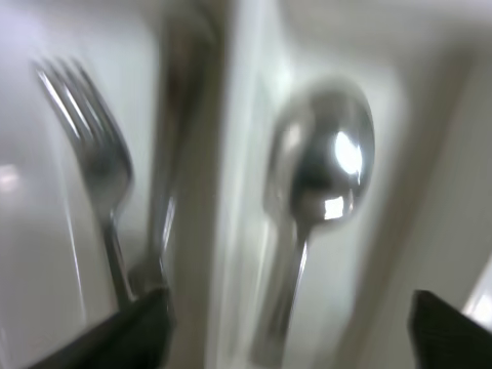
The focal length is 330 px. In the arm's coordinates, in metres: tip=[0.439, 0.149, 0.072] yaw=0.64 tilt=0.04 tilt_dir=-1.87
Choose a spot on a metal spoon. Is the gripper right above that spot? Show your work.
Metal spoon: pixel (323, 145)
Going straight down, the gripper lands at: (293, 186)
Offset right in the image ≈ 0.013 m
Offset up in the image ≈ 0.021 m
Image right, in the arm's axes = (cos(yaw), sin(yaw)) = (cos(0.64), sin(0.64)) = (0.802, 0.597)
Image up, in the arm's axes = (-sin(yaw), cos(yaw)) = (-0.597, 0.802)
Move = offset right × image right + offset up × image up = 0.013 × (0.802, 0.597) + 0.021 × (-0.597, 0.802) = (-0.002, 0.025) m
Target = tip + move = (0.439, 0.149) + (-0.002, 0.025) = (0.437, 0.174) m
Distance to move = √((-0.002)² + 0.025²) = 0.025 m
Lined up (within 0.02 m)? 0.025 ≥ 0.02, so no
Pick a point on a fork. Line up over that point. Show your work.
Fork: pixel (92, 132)
Going straight down, the gripper lands at: (293, 186)
Offset right in the image ≈ -0.095 m
Offset up in the image ≈ 0.026 m
Image right, in the arm's axes = (cos(yaw), sin(yaw)) = (cos(0.64), sin(0.64)) = (0.802, 0.597)
Image up, in the arm's axes = (-sin(yaw), cos(yaw)) = (-0.597, 0.802)
Move = offset right × image right + offset up × image up = -0.095 × (0.802, 0.597) + 0.026 × (-0.597, 0.802) = (-0.092, -0.036) m
Target = tip + move = (0.439, 0.149) + (-0.092, -0.036) = (0.347, 0.113) m
Distance to move = √((-0.092)² + (-0.036)²) = 0.099 m
Lined up to begin with (within 0.02 m)? 0.099 ≥ 0.02, so no
